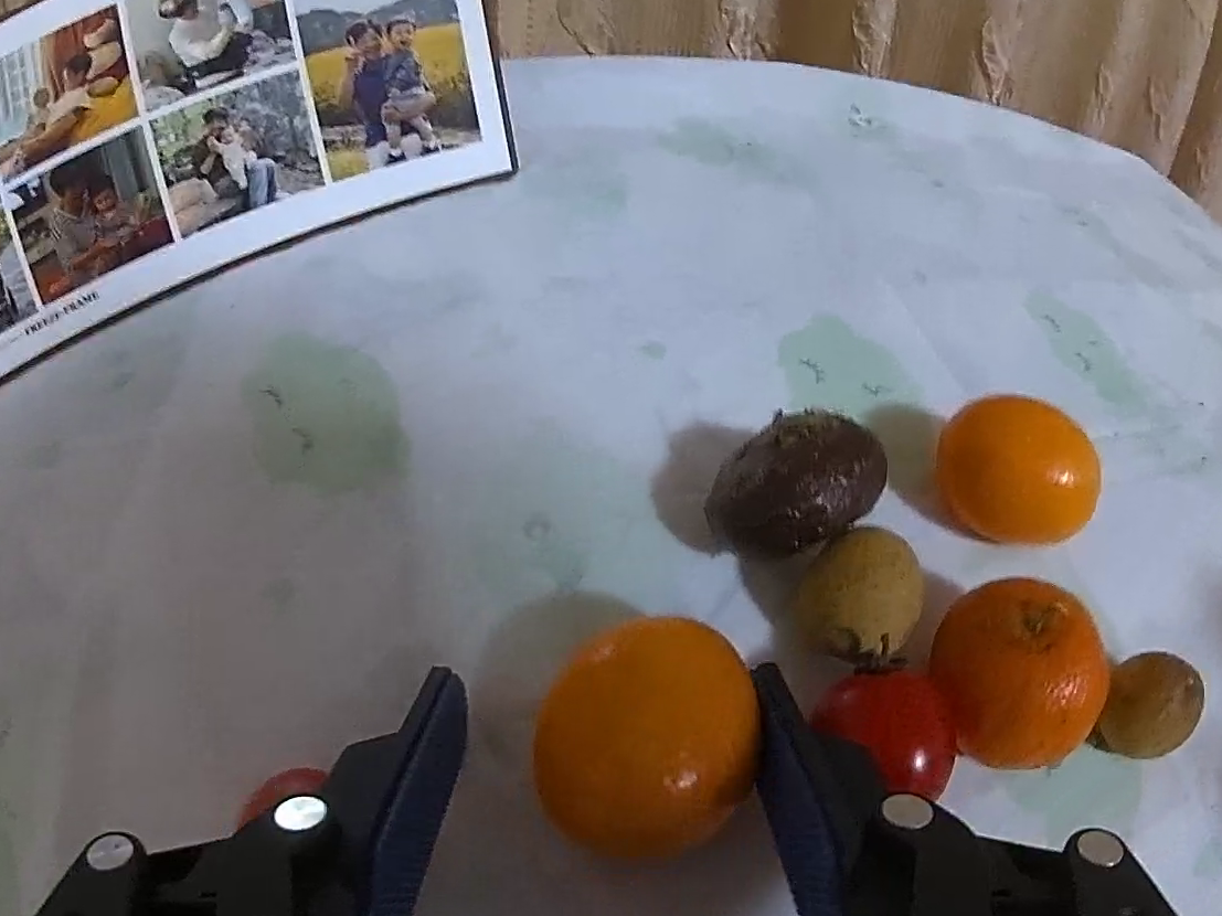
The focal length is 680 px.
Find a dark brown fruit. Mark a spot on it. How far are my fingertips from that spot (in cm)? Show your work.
Where the fingertips would meet: pixel (601, 684), depth ≈ 13.1 cm
Dark brown fruit: pixel (795, 486), depth ≈ 12.8 cm
Forward = object depth - fingertip depth = 12.8 - 13.1 = -0.3 cm
Right of the fingertips ≈ 3.7 cm
Down from the fingertips ≈ -3.9 cm
Total distance = sqrt(forward^2 + right^2 + down^2) = sqrt((-0.3)^2 + 3.7^2 + (-3.9)^2) = 5.4 cm
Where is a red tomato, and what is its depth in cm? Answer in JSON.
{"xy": [891, 734], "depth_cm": 10.2}
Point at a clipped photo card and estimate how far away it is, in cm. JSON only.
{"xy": [168, 145], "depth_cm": 19.1}
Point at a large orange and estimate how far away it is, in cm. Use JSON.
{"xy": [643, 734], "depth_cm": 9.3}
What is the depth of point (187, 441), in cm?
17.0
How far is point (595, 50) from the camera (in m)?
0.517
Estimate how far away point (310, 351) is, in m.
0.193
